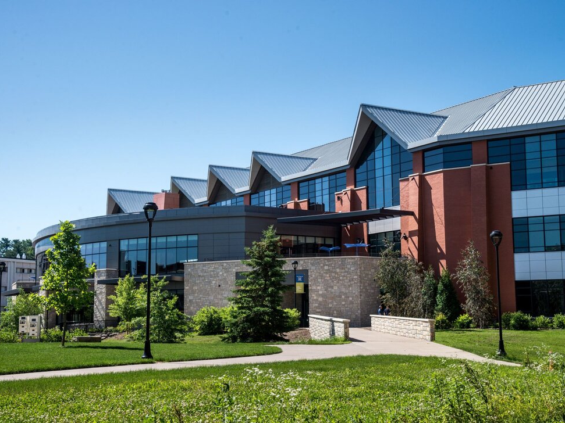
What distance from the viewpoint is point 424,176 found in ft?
140

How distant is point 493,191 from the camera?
3972cm

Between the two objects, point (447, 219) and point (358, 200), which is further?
point (358, 200)

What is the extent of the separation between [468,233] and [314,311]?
38.8 ft

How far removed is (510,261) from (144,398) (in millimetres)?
32720

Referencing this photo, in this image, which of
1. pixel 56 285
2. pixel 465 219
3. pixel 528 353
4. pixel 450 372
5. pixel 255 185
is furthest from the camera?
pixel 255 185

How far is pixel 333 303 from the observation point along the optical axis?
132ft

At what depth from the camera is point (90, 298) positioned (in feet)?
88.0

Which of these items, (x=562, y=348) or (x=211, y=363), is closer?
(x=211, y=363)

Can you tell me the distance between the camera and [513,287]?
38367mm

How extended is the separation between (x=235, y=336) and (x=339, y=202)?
23.6m

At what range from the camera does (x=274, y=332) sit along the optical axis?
29.9 metres

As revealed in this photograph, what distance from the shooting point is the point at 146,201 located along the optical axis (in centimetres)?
7579

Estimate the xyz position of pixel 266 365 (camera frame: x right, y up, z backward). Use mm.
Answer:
(-460, -4342, -16337)

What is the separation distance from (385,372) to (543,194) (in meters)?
28.1

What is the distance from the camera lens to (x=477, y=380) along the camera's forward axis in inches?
380

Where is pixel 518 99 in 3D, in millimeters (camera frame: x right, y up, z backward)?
(17190, 8196, -42762)

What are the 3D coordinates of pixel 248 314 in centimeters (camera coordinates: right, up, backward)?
(-172, -518, -2911)

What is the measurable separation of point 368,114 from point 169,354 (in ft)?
101

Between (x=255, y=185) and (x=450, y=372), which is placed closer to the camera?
(x=450, y=372)

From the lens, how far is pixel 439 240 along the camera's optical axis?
4130cm

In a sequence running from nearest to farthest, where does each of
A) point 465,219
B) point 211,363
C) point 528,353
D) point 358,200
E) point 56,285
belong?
point 211,363 < point 528,353 < point 56,285 < point 465,219 < point 358,200

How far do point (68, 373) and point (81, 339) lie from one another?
1355 cm
